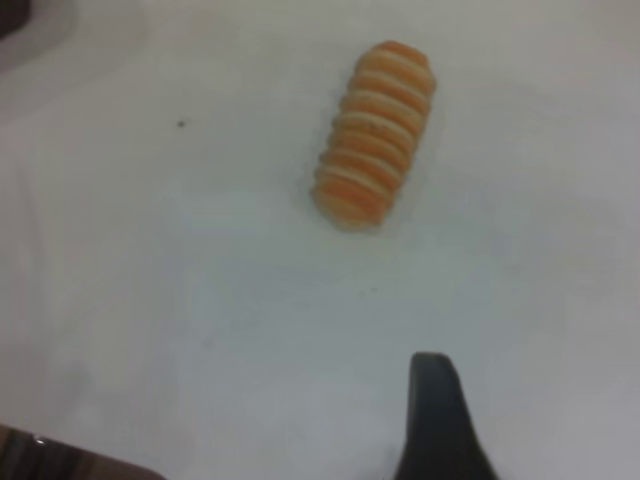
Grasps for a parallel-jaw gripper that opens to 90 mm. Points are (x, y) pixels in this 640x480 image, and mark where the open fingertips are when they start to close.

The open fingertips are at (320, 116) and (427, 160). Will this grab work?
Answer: Yes

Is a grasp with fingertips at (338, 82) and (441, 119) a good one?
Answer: Yes

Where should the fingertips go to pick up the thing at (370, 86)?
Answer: [[321, 121], [428, 156]]

